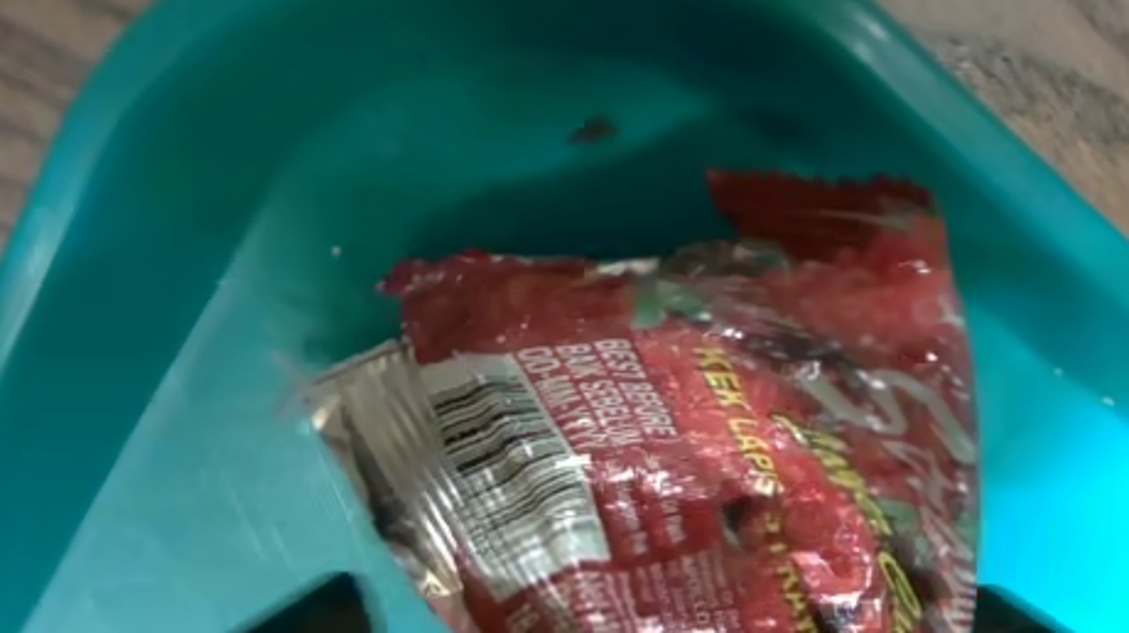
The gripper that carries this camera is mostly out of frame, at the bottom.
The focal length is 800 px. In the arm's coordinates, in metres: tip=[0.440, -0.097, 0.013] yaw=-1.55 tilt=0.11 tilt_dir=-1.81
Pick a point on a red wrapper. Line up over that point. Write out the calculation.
Red wrapper: at (693, 504)
Going straight down, the gripper lands at: (648, 527)
Gap right in the image: about 0.002 m
Gap up in the image: about 0.028 m
Image right, in the arm's axes = (cos(yaw), sin(yaw)) = (cos(-1.55), sin(-1.55)) = (0.021, -1.000)
Image up, in the arm's axes = (-sin(yaw), cos(yaw)) = (1.000, 0.021)
Move = gap right * image right + gap up * image up = 0.002 * (0.021, -1.000) + 0.028 * (1.000, 0.021) = (0.028, -0.001) m
Goal = tip + move = (0.440, -0.097) + (0.028, -0.001) = (0.468, -0.098) m
Length of the move = sqrt(0.028^2 + (-0.001)^2) = 0.028 m
Lined up to begin with (within 0.02 m)? 0.028 >= 0.02, so no
